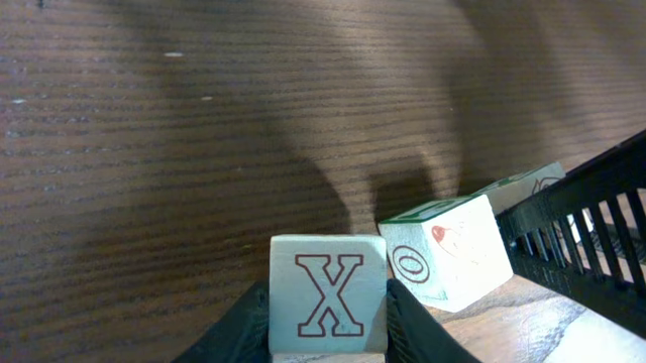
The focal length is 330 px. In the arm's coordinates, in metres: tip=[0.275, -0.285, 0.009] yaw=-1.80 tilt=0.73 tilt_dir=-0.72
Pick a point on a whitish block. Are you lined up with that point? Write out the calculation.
Whitish block: at (326, 267)
Where the gripper would land if lowered straight down: (322, 298)
Offset right in the image ≈ -0.003 m
Offset up in the image ≈ 0.010 m
Image right, in the arm's axes = (cos(yaw), sin(yaw)) = (cos(-1.80), sin(-1.80)) = (-0.227, -0.974)
Image up, in the arm's axes = (-sin(yaw), cos(yaw)) = (0.974, -0.227)
Move = offset right × image right + offset up × image up = -0.003 × (-0.227, -0.974) + 0.010 × (0.974, -0.227) = (0.010, 0.001) m
Target = tip + move = (0.275, -0.285) + (0.010, 0.001) = (0.285, -0.284) m
Length of the move = √(0.010² + 0.001²) = 0.010 m
Lined up (within 0.02 m)? 0.010 < 0.02, so yes
